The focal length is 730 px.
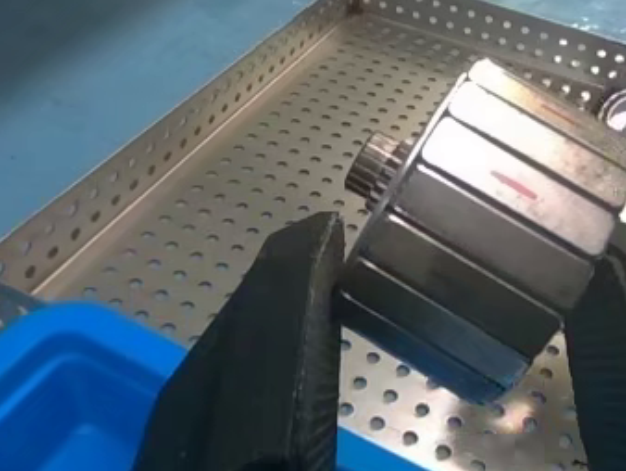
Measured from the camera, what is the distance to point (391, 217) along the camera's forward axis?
0.080m

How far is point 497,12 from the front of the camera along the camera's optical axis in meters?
0.532

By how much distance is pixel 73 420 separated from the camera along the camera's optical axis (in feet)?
0.885

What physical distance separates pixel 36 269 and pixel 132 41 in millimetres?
234

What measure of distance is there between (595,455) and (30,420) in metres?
0.215

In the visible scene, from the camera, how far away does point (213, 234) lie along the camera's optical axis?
38.1cm

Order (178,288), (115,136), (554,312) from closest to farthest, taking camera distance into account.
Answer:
(554,312), (178,288), (115,136)

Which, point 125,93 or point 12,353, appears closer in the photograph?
point 12,353

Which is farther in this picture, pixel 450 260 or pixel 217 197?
pixel 217 197

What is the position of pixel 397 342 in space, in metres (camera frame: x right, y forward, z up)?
(0.010, 0.086, -0.012)

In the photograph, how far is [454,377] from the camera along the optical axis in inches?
3.32

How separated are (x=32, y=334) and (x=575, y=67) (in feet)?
1.415

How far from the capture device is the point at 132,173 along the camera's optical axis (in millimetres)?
387

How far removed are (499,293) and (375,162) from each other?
0.022 metres

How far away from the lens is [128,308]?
0.341 metres

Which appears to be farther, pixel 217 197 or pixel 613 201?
pixel 217 197

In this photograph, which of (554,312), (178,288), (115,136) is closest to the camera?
(554,312)

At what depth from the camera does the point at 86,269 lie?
35.5 cm

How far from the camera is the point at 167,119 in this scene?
0.403 metres

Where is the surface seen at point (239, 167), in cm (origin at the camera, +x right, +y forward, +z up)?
(-4.2, 42.2, 4.0)

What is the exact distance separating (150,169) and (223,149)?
51 millimetres

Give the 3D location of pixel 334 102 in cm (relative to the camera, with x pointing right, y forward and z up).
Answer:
(1.5, 48.2, 8.9)

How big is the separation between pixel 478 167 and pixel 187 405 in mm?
39
